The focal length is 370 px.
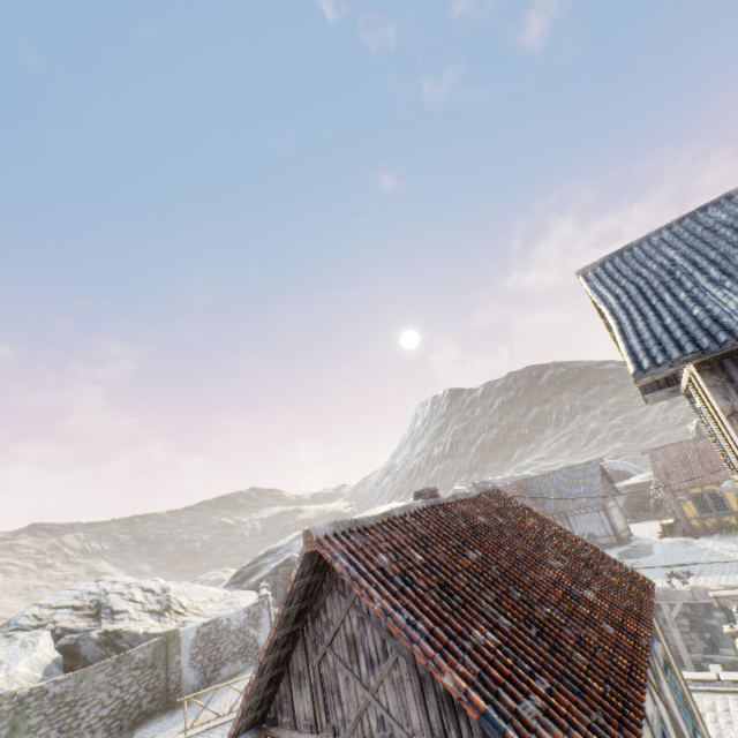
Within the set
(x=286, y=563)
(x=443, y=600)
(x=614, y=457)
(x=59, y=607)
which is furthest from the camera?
(x=614, y=457)

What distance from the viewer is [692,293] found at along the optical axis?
6129 millimetres

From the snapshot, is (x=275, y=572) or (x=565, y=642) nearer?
(x=565, y=642)

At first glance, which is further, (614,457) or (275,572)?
(614,457)

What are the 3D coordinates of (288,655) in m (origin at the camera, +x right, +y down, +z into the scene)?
(-1.39, 4.97, 6.39)

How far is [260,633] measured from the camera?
22.5m

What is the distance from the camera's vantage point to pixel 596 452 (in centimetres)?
7788

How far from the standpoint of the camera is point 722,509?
77.8 ft

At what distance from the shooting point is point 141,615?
24641 millimetres

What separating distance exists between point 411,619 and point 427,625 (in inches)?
9.2

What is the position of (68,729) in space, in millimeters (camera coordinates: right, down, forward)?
(-12434, 14915, 15273)

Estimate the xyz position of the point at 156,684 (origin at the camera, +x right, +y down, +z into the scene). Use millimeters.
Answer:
(-10333, 15318, 17922)

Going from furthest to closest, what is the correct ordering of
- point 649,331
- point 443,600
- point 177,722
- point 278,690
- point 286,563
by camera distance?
point 286,563 > point 177,722 > point 278,690 > point 649,331 > point 443,600

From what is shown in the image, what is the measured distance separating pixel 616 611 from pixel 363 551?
5146 mm

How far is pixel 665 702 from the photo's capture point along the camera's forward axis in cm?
592

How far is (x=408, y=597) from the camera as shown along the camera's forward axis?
511 centimetres

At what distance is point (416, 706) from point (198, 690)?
67.1ft

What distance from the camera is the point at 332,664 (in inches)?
230

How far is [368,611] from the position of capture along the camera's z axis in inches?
220

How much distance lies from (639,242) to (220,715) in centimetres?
2158

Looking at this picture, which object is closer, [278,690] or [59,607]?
[278,690]

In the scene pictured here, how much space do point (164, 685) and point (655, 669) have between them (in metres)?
21.7

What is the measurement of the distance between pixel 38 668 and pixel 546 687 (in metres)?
24.2
